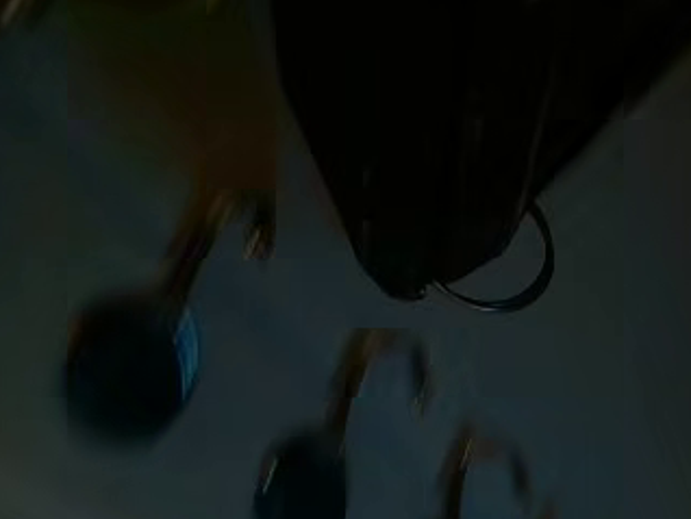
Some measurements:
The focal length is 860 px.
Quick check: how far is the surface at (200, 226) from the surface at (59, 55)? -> 1.3 inches
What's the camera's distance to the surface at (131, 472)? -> 5.0 inches
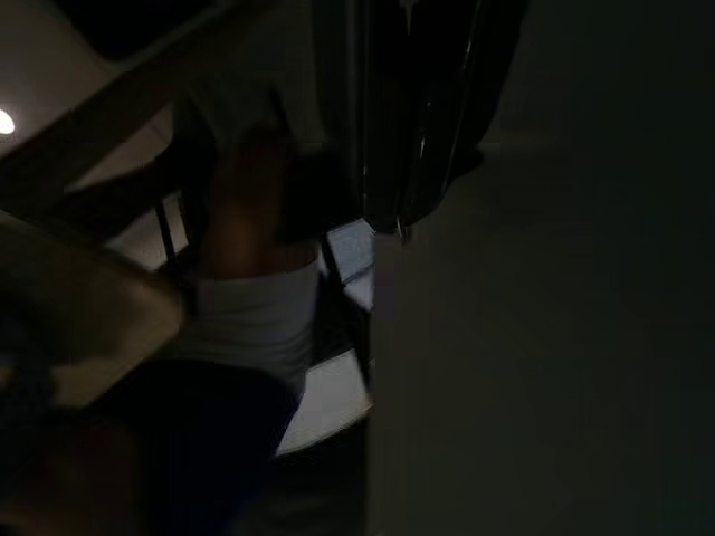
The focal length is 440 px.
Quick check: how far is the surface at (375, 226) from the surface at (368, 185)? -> 0.6 inches
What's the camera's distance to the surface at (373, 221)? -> 3.7 inches
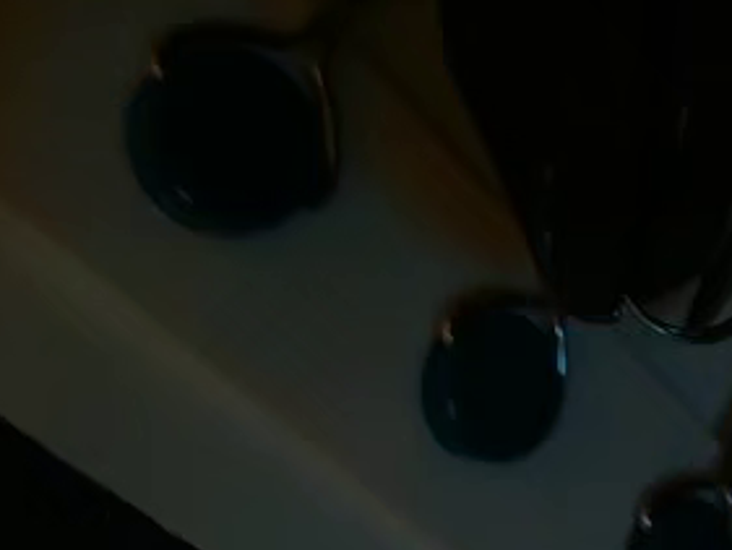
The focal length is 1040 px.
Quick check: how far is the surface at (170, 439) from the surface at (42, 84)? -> 1.5 inches
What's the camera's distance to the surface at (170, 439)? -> 4.4 inches
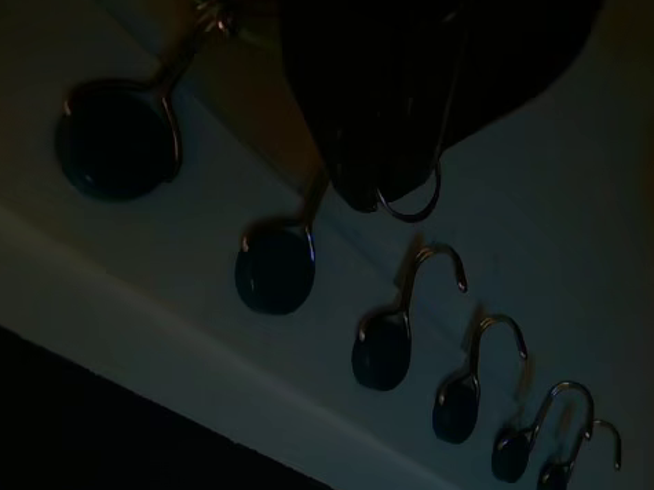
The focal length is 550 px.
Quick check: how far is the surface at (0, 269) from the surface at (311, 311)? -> 2.6 inches
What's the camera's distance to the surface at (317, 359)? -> 5.3 inches
